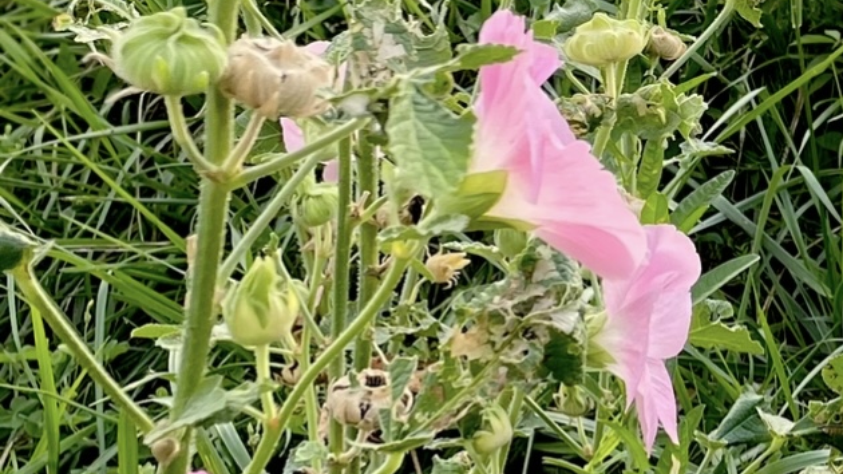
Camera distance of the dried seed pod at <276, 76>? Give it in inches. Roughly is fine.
36 in
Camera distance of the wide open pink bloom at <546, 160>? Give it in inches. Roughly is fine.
37 in
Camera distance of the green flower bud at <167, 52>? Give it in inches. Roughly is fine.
35 in
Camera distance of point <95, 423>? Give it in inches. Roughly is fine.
61 in
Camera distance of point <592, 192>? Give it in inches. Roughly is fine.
37 in
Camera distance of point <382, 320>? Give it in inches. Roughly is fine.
43 in
